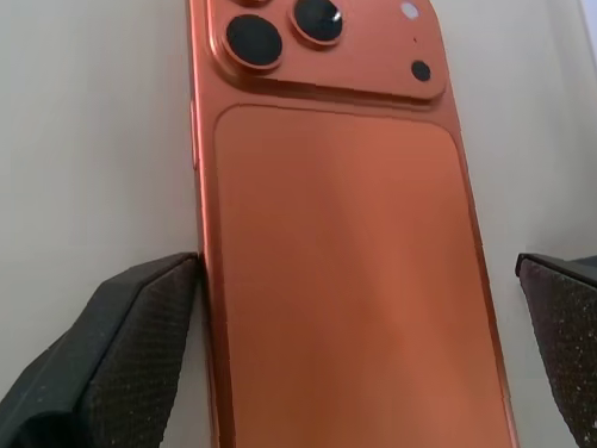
<question>Pixel (x=182, y=16) is how far from the camera? Reply in plain English.</question>
<answer>Close to 11.6 centimetres.</answer>
<question>Give a pixel on the orange phone, and its distance along the optical axis in cm.</question>
<answer>(x=339, y=240), 10.4 centimetres</answer>
